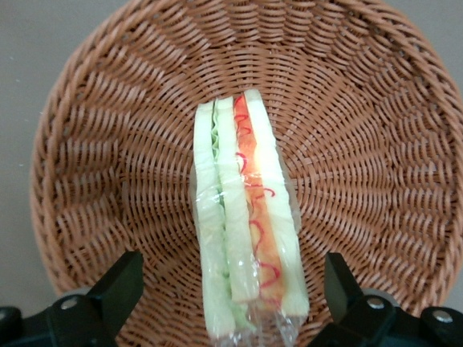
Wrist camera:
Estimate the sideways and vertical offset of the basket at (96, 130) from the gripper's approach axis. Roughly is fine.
You'd move 10 centimeters left and 6 centimeters up.

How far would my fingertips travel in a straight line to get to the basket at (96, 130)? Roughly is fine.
It measures 13 centimeters.

